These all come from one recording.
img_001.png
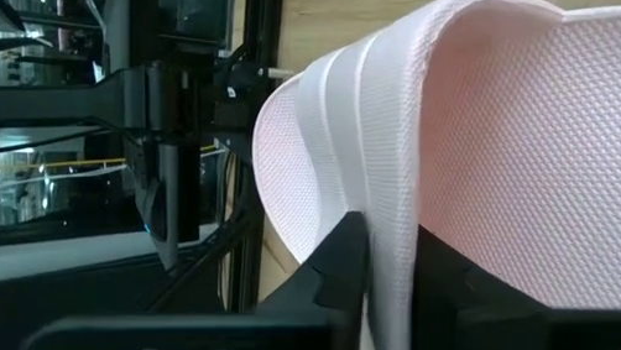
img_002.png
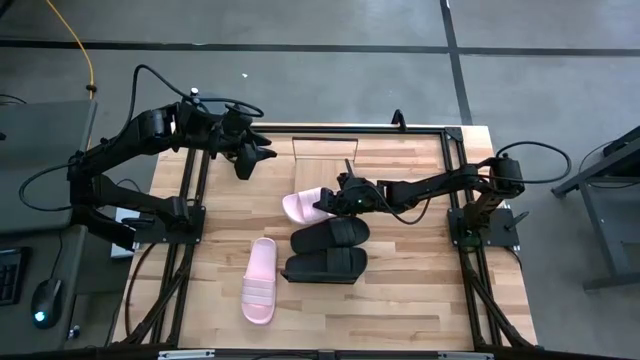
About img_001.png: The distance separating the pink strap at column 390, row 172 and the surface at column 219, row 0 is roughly 13.0 ft.
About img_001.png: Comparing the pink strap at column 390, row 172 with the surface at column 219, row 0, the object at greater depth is the surface at column 219, row 0.
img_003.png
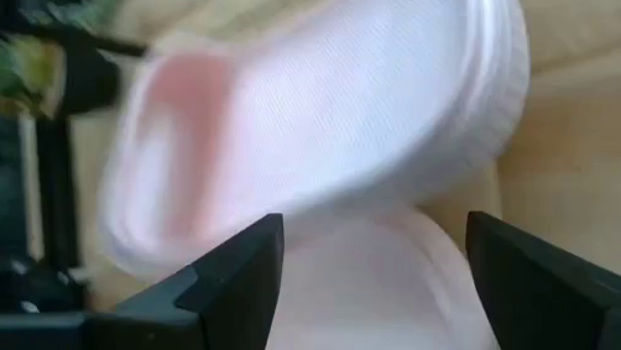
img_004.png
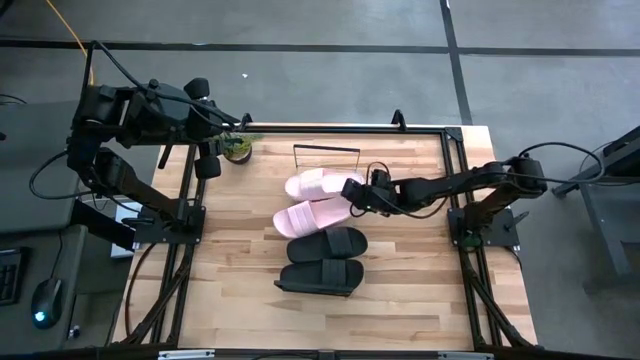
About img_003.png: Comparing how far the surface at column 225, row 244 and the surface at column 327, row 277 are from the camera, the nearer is the surface at column 225, row 244.
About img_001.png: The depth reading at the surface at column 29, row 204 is 10.8 ft.
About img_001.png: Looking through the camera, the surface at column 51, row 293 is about 9.9 ft away.
